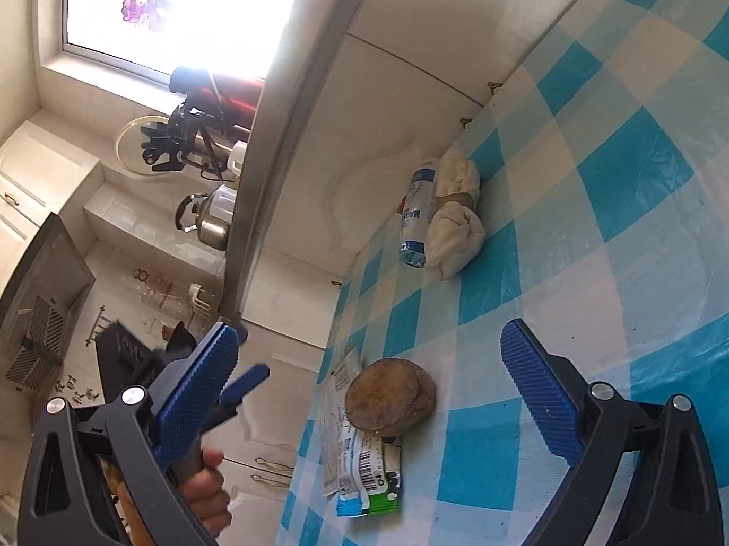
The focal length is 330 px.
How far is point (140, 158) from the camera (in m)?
1.060
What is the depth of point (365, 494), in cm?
17.7
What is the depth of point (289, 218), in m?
0.510
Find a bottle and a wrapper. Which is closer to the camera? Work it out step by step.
Bottle: at (418, 217), depth ≈ 26.6 cm
Wrapper: at (365, 471), depth ≈ 18.6 cm
Comparison: 18.6 < 26.6
Closer to the camera: wrapper
